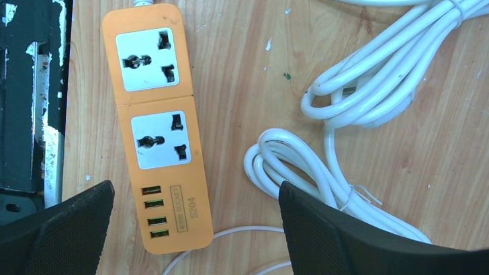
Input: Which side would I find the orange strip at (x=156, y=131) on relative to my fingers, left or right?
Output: Relative to my fingers, the orange strip at (x=156, y=131) is on my left.
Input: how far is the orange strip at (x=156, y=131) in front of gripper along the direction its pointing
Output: Only counting the approach direction, the orange strip at (x=156, y=131) is forward of the fingertip plane by 4.4 centimeters.
